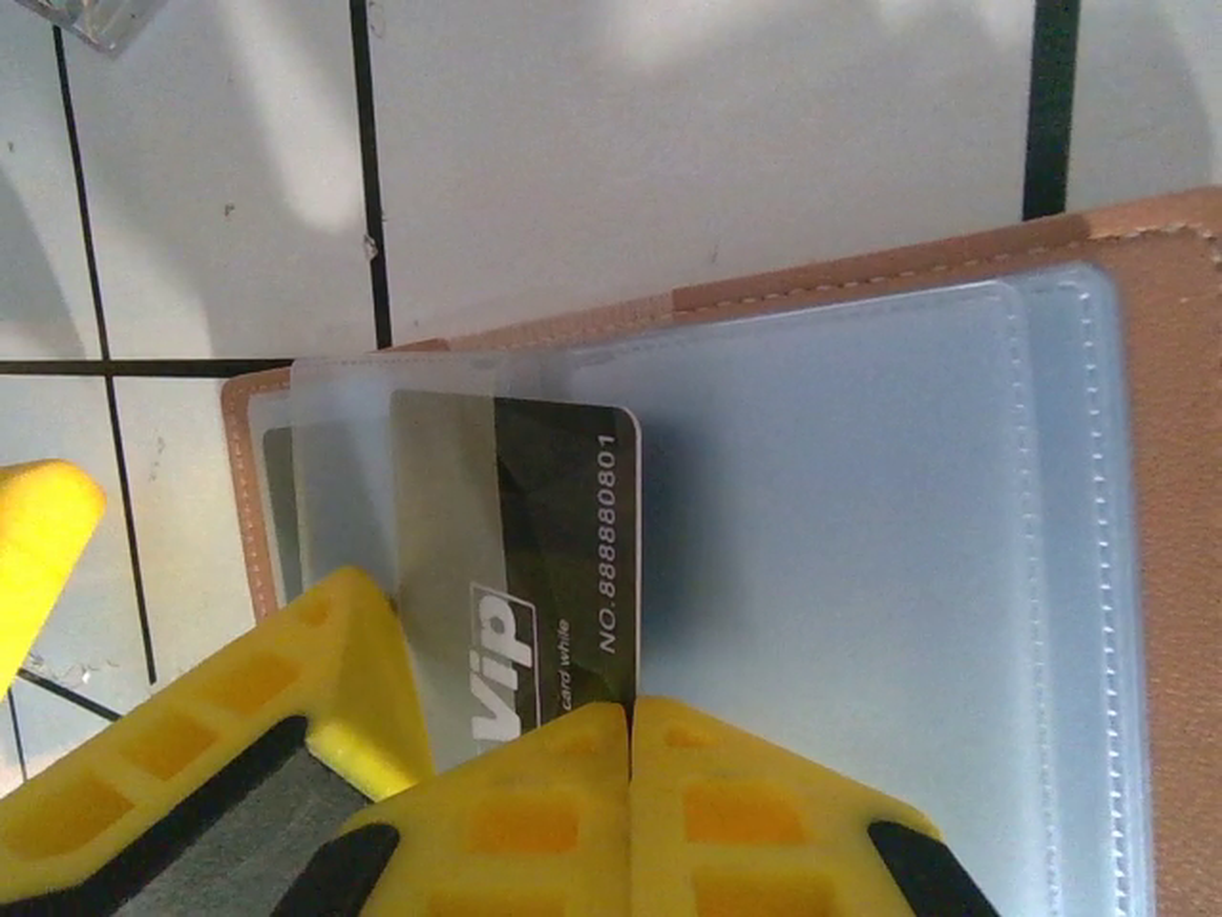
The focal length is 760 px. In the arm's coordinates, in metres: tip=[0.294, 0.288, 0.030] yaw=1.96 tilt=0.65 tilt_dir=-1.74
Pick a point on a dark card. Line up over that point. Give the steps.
Dark card: pixel (545, 554)
Spot straight below the gripper: (675, 705)
Gap right in the image ≈ -0.012 m
Gap up in the image ≈ 0.022 m
Image right, in the arm's axes = (cos(yaw), sin(yaw)) = (cos(1.96), sin(1.96)) = (-0.379, 0.925)
Image up, in the arm's axes = (-sin(yaw), cos(yaw)) = (-0.925, -0.379)
Move = gap right · image right + gap up · image up = -0.012 · (-0.379, 0.925) + 0.022 · (-0.925, -0.379) = (-0.016, -0.019) m
Target = tip + move = (0.294, 0.288) + (-0.016, -0.019) = (0.278, 0.269) m
Distance to move = √((-0.016)² + (-0.019)²) = 0.025 m
Lined up to begin with (within 0.02 m)? 0.025 ≥ 0.02, so no
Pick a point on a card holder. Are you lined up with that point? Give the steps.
Card holder: pixel (860, 518)
Spot straight below the gripper: (675, 705)
Gap right in the image ≈ 0.025 m
Gap up in the image ≈ 0.029 m
Image right, in the arm's axes = (cos(yaw), sin(yaw)) = (cos(1.96), sin(1.96)) = (-0.379, 0.925)
Image up, in the arm's axes = (-sin(yaw), cos(yaw)) = (-0.925, -0.379)
Move = gap right · image right + gap up · image up = 0.025 · (-0.379, 0.925) + 0.029 · (-0.925, -0.379) = (-0.036, 0.012) m
Target = tip + move = (0.294, 0.288) + (-0.036, 0.012) = (0.258, 0.300) m
Distance to move = √((-0.036)² + 0.012²) = 0.038 m
Lined up (within 0.02 m)? 0.038 ≥ 0.02, so no
